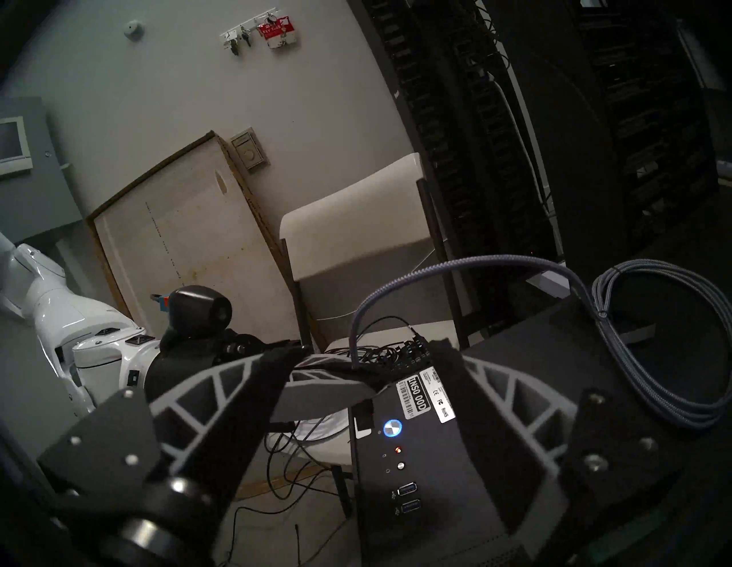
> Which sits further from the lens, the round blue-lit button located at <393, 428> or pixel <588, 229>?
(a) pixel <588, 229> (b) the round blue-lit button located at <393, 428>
a
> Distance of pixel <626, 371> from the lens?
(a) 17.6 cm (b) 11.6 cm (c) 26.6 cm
a
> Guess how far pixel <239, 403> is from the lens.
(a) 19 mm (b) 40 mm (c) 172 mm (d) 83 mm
d
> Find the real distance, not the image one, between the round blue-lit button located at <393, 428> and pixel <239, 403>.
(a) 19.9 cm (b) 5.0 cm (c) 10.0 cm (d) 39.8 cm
a
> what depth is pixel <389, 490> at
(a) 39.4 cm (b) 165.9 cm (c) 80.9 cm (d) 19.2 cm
d
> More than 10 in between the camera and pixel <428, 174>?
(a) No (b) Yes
b
